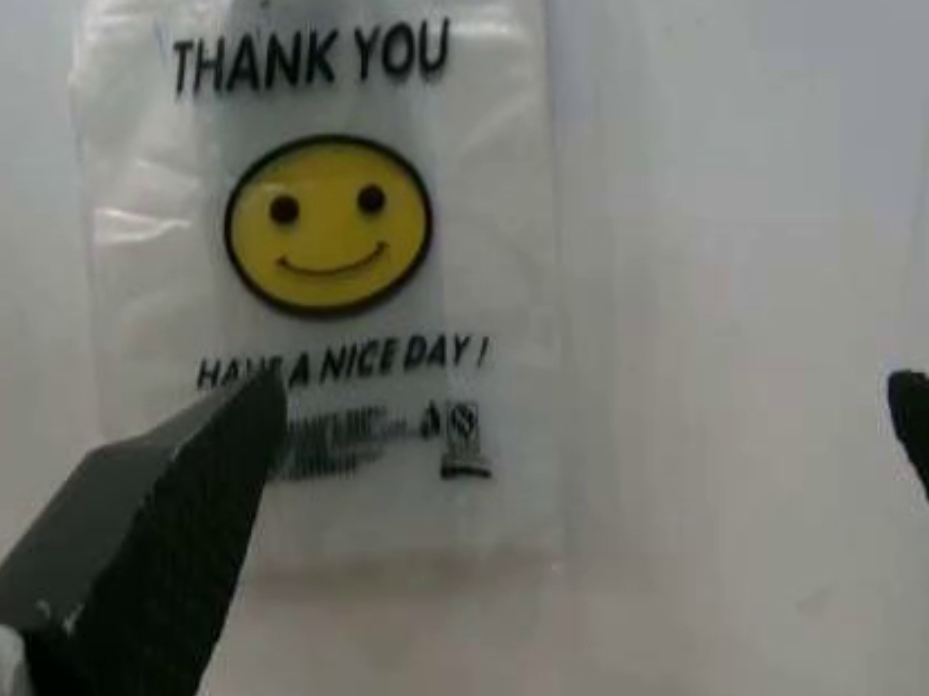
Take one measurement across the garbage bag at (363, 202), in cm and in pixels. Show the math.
Actual size ≈ 31.6 cm
Opposite edges: (85, 217), (555, 193)
Size in the image = sqrt((555 - 85)^2 + (217 - 193)^2) = 471 px
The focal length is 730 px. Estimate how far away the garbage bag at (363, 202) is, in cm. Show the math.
Distance = focal length * actual size / size in the image = 730 * 31.6 / 471 = 49.0 cm
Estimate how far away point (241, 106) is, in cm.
45.7
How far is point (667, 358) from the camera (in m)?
0.520
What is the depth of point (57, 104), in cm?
48.9
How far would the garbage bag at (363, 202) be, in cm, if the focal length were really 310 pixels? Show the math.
Distance = focal length * actual size / size in the image = 310 * 31.6 / 471 = 20.8 cm
